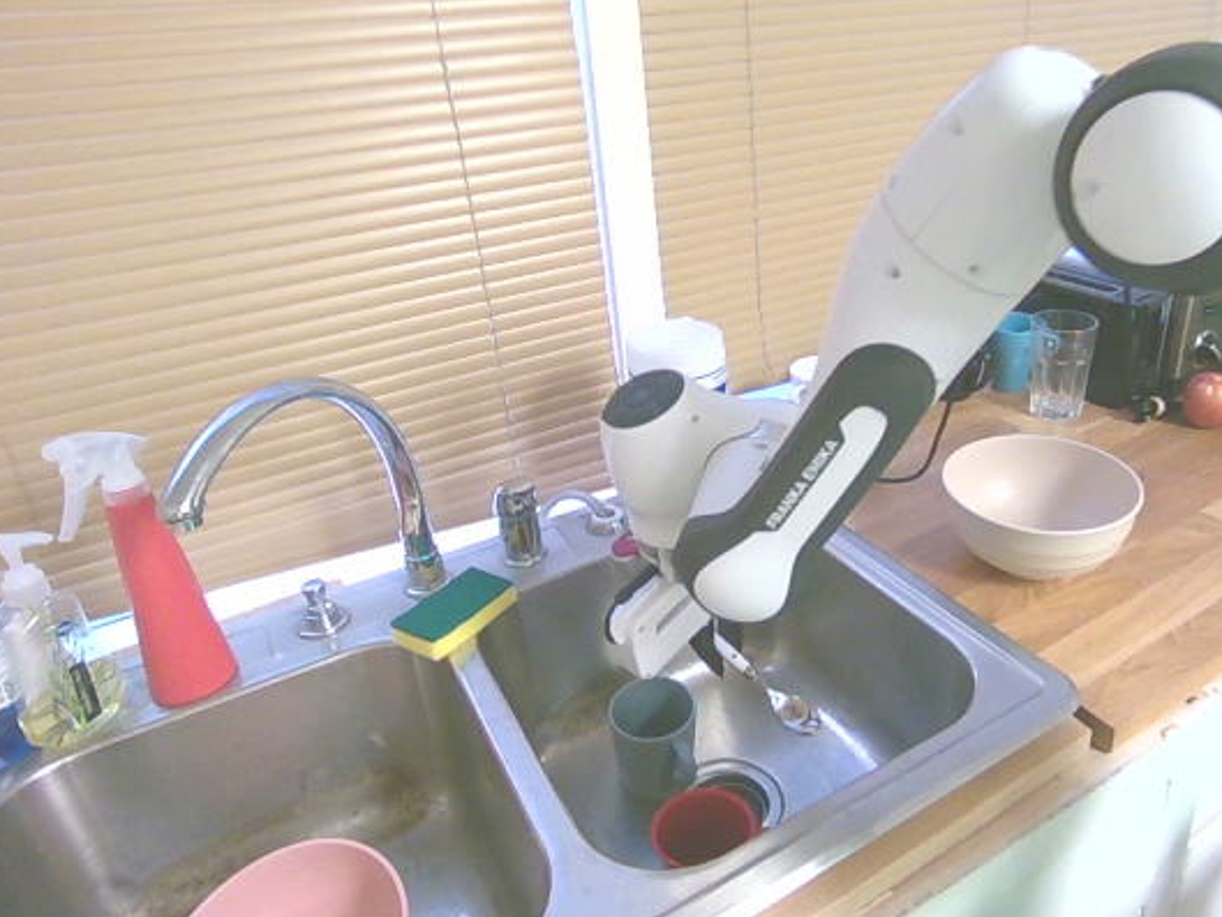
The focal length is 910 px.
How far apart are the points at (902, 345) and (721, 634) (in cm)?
45.7
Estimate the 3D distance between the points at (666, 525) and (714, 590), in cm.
12.0
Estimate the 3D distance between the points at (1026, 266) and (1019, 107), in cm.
8.8
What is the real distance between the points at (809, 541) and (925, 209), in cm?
22.8
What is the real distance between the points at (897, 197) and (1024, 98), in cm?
8.6
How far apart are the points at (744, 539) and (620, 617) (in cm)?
20.7
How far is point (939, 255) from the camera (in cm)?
49.8
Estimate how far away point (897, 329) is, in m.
0.53
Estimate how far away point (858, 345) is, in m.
0.54
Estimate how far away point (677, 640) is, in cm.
80.9
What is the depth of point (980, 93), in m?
0.47
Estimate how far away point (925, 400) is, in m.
0.54
